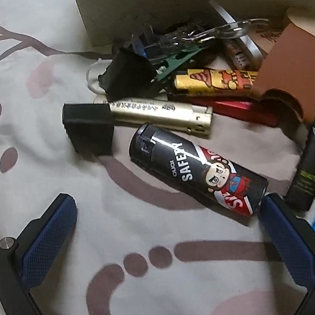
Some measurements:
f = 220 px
1. the black lighter at <199, 174> how wide
0.027 metres
